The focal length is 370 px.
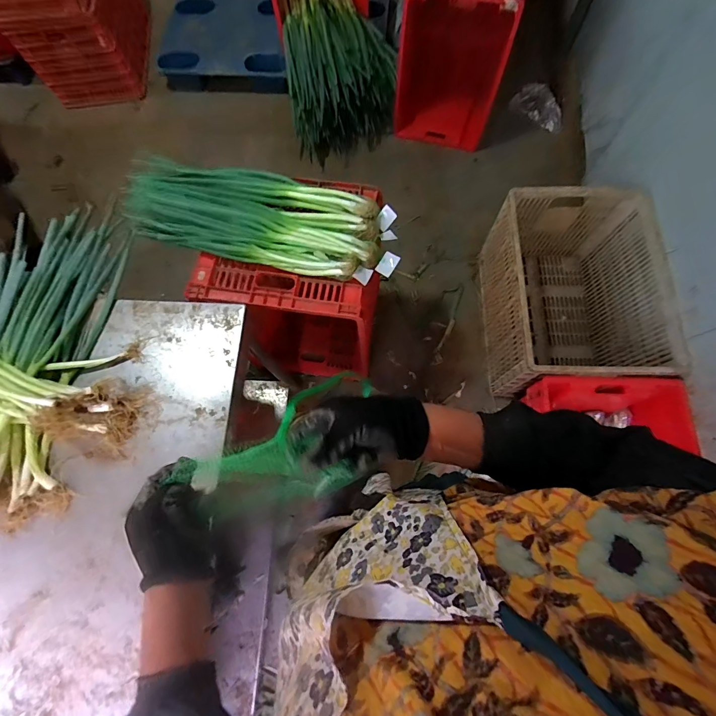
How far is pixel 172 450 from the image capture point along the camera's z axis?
0.68 meters

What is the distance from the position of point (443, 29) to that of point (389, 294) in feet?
3.35

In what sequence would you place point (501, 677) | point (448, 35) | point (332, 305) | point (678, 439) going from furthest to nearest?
point (448, 35)
point (678, 439)
point (332, 305)
point (501, 677)

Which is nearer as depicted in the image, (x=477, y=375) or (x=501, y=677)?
(x=501, y=677)

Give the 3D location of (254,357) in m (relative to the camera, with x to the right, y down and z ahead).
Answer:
(-0.404, -0.001, 1.447)

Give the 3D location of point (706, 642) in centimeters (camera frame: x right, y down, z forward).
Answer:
(16.1, 13.1, 17.1)

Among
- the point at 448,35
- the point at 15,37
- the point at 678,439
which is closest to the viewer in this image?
the point at 678,439

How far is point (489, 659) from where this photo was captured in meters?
0.21

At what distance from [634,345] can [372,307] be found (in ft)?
3.07

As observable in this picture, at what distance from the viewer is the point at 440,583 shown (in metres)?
0.26

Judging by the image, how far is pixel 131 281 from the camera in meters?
1.60

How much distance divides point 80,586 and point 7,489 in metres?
0.23

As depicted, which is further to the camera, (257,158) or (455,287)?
(257,158)

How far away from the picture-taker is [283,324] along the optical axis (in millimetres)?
1473

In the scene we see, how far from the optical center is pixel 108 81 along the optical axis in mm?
1813

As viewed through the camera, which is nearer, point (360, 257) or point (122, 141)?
point (360, 257)

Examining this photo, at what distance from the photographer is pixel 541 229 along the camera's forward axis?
145.7 cm

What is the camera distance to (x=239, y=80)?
74.94 inches

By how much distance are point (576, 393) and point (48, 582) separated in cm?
132.2

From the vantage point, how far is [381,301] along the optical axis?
1.56 m

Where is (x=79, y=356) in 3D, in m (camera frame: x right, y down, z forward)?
(-0.549, -0.003, 0.729)

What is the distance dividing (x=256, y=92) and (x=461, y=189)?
118.9cm

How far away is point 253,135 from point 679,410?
229.9 cm
